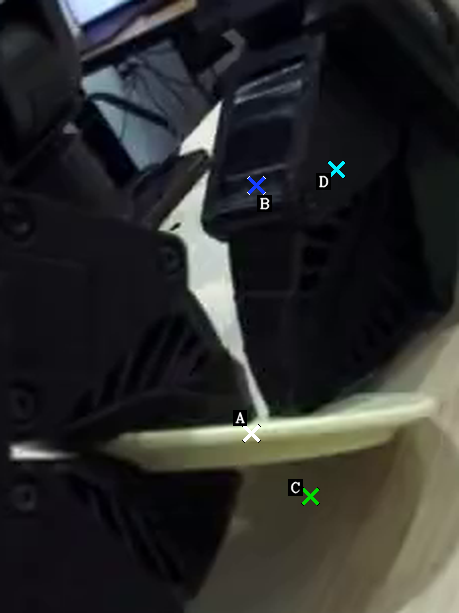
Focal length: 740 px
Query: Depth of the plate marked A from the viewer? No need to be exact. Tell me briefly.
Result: Approximately 158 mm.
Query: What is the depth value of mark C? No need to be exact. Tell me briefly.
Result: Estimated at 218 mm.
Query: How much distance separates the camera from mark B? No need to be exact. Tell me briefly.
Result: Roughly 211 mm from the viewpoint.
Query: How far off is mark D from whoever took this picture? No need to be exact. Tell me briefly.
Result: Depth: 213 mm.
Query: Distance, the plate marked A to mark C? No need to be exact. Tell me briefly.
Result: 70 mm or so.
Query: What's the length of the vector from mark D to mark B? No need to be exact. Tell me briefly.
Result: Estimated: 23 mm.
